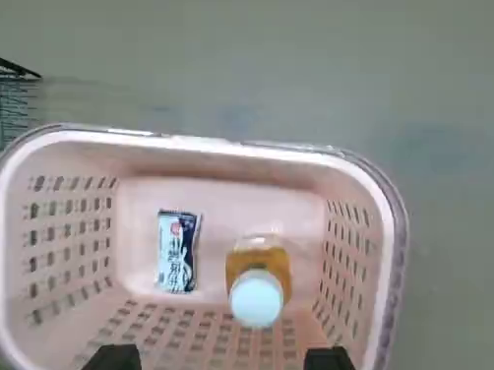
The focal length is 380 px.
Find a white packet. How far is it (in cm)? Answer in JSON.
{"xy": [176, 251], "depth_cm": 41.8}
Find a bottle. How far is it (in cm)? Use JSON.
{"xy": [256, 279], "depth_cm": 27.7}
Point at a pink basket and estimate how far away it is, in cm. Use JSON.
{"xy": [61, 251], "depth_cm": 34.3}
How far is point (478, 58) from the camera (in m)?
0.397
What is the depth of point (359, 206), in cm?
29.5
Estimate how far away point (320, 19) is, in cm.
40.0
